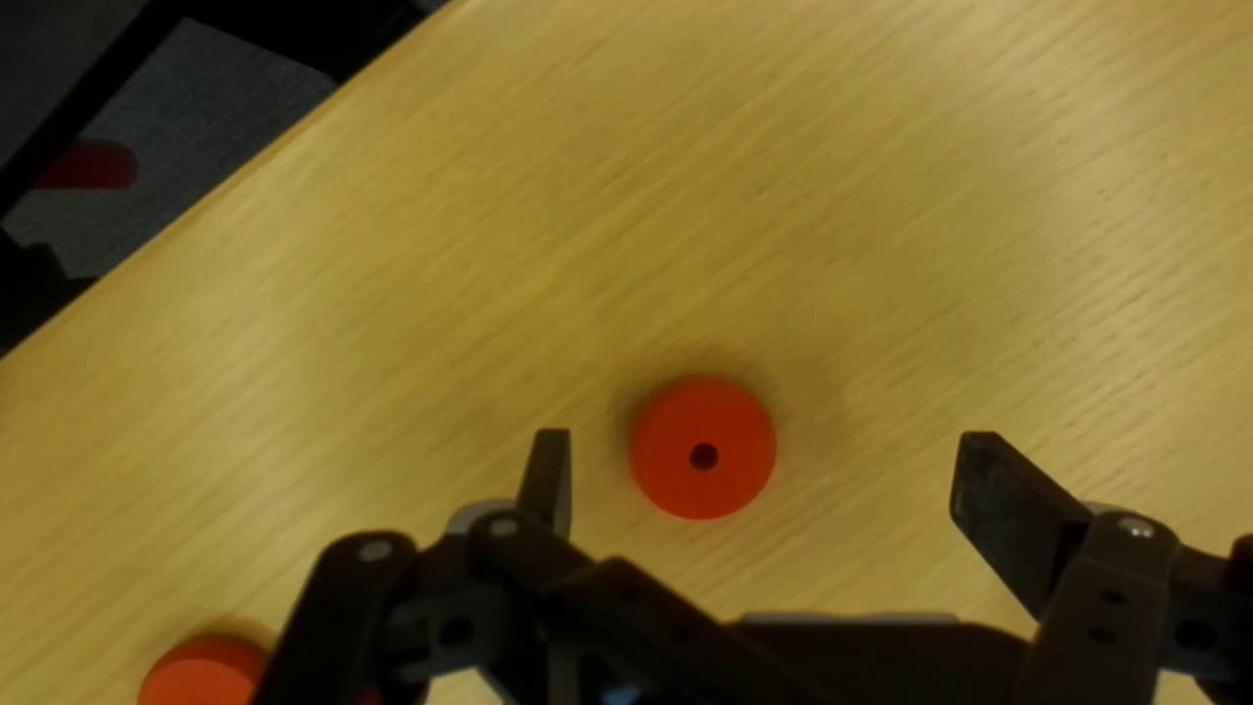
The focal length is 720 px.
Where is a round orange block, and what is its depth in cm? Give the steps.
Position in the image: (703, 425)
Endpoints: (627, 447), (776, 447)
Apparent span = 776 - 627 = 149 px
Physical span: about 3.7 cm
Depth = focal length * physical span / apparent span = 720 * 3.7 / 149 = 17.9 cm
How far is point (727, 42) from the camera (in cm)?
16.6
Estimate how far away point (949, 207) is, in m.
0.175
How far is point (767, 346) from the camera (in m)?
0.182
